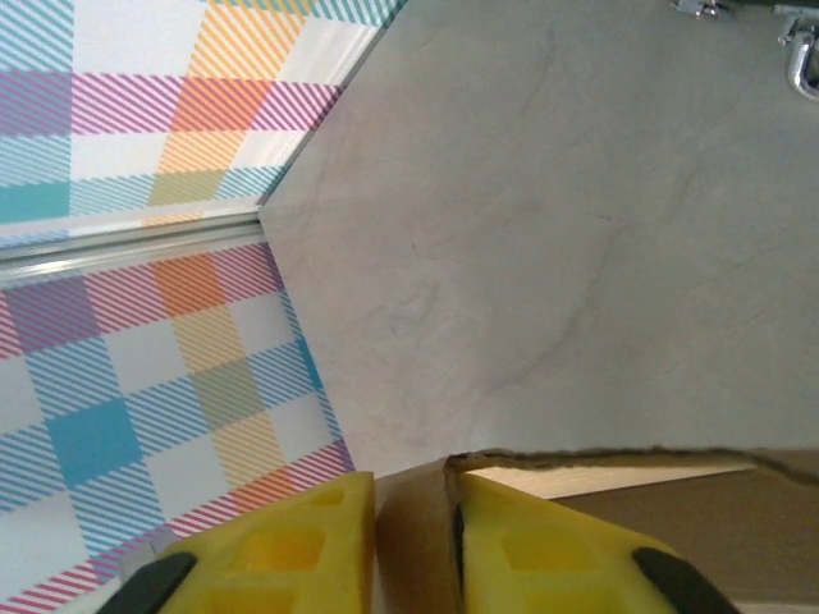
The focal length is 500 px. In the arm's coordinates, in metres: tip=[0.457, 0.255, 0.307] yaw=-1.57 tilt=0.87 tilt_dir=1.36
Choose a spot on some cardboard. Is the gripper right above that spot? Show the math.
Cardboard: pixel (744, 521)
Going straight down, the gripper lands at: (411, 498)
Offset right in the image: about 0.024 m
Offset up in the image: about -0.064 m
Image right, in the arm's axes = (cos(yaw), sin(yaw)) = (cos(-1.57), sin(-1.57)) = (0.001, -1.000)
Image up, in the arm's axes = (-sin(yaw), cos(yaw)) = (1.000, 0.001)
Move = offset right * image right + offset up * image up = 0.024 * (0.001, -1.000) + (-0.064) * (1.000, 0.001) = (-0.064, -0.024) m
Goal = tip + move = (0.457, 0.255) + (-0.064, -0.024) = (0.393, 0.231) m
Distance to move = sqrt((-0.064)^2 + (-0.024)^2) = 0.068 m
Lined up (within 0.02 m)? 0.068 >= 0.02, so no
